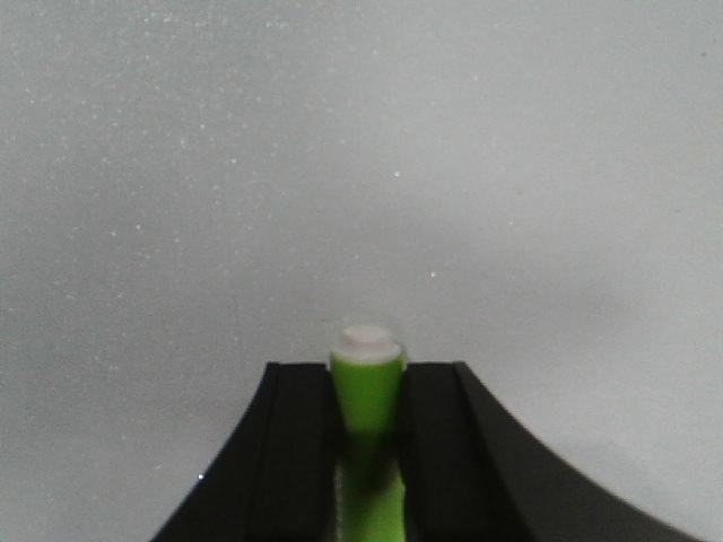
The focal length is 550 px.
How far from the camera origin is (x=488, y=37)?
0.401 ft

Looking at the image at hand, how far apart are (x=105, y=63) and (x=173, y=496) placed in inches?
3.81

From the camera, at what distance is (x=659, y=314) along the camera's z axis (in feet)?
0.427

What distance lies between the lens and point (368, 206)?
0.408 feet

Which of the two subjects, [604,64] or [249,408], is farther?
[604,64]

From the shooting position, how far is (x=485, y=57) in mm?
123

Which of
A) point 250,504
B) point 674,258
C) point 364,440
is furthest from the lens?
point 674,258

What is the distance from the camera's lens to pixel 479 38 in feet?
0.401

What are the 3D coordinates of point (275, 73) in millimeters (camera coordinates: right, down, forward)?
(-18, -40, 121)

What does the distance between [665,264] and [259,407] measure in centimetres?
9.7

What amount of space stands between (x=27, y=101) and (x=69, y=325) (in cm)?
4.9

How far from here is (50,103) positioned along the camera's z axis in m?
0.119

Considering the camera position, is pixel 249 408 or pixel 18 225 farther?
pixel 18 225

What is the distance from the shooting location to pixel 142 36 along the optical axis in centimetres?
11.8

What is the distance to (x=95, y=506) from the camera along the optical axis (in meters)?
0.127

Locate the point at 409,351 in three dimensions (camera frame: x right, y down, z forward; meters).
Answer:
(0.012, 0.022, 0.128)

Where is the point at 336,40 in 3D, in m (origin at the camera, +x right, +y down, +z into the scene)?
(-0.005, -0.047, 0.120)

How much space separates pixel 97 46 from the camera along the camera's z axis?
0.388 ft

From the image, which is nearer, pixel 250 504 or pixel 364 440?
pixel 250 504

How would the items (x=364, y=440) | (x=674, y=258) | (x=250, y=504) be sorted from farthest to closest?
(x=674, y=258), (x=364, y=440), (x=250, y=504)

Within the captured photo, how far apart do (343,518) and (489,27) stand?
0.356ft

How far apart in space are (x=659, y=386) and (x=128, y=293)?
0.124 m

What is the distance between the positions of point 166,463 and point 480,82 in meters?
0.111
